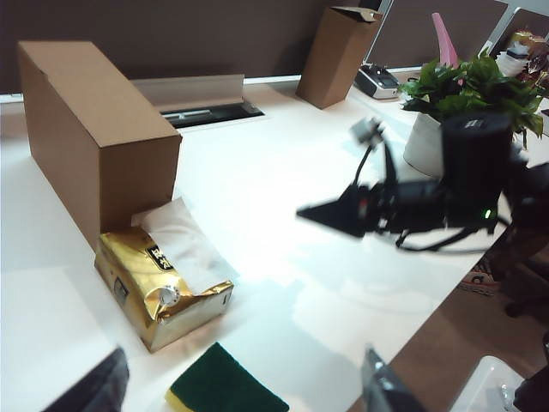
Q: Would the gripper still be short of the tissue pack at [153, 295] after advancing 600 millimetres in the direction it points?
A: no
Q: What is the lateral distance, with direction, from the gripper tips to the box at [105, 150]? Use millimeters. Just the number. Positive means right.
A: -166
Q: Estimate how much forward motion is left before the fingertips draw even with the sponge at [214, 385]. Use millimeters. Just the number.
A: 186
Q: How far apart sideways are the gripper tips and the tissue pack at [153, 295], and in what direction? Use millimeters. Just the number. Positive means right.
A: -127
Q: Distance from the jaw tips to the box at [105, 150] along the approach axis? Use millimeters. Just the number.
A: 297
Q: How far do the fingertips need to slide left or right to match up with the sponge at [214, 385]? Use millimeters. Just the number. Count right as positive.
A: -59
Q: Is the sponge at [214, 385] higher or lower than the gripper's aim point in the wrist camera, and by what distance? Use millimeters. Just the number. Use signs: + is down.
A: +261
